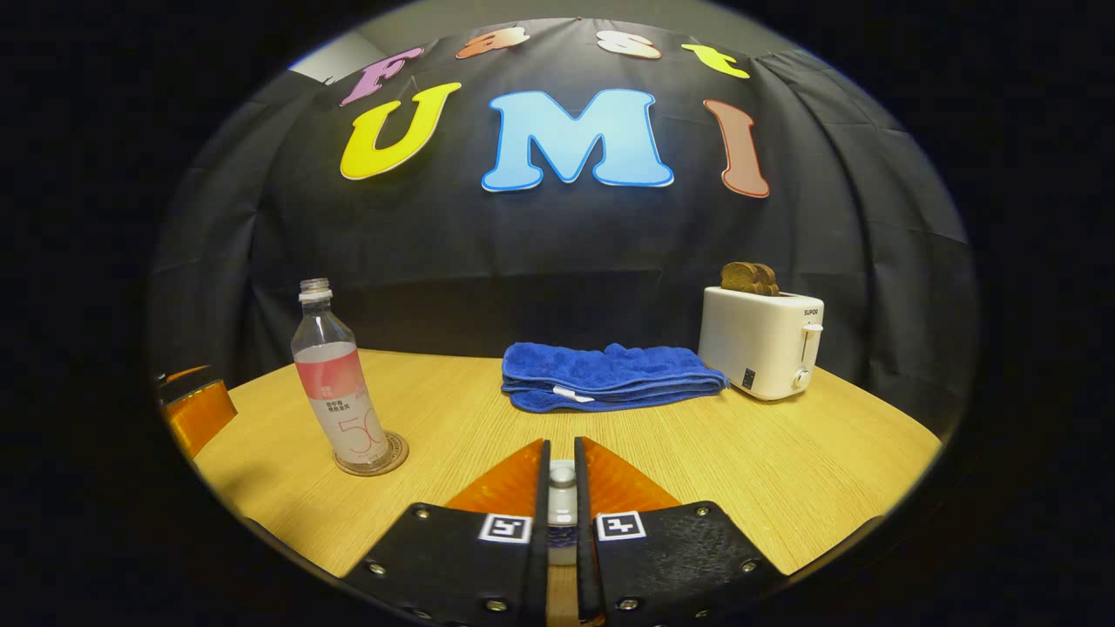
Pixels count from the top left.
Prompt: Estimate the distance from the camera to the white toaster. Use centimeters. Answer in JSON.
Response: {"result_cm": 29.7}

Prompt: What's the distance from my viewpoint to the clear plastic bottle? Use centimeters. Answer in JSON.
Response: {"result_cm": 15.8}

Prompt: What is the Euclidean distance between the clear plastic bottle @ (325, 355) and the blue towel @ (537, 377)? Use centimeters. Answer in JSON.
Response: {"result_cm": 27.8}

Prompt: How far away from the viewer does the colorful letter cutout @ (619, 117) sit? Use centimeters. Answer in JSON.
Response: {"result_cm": 44.6}

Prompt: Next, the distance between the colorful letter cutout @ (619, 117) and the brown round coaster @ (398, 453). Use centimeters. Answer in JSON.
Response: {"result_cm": 75.8}

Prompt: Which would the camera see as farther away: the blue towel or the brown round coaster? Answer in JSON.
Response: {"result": "blue towel"}

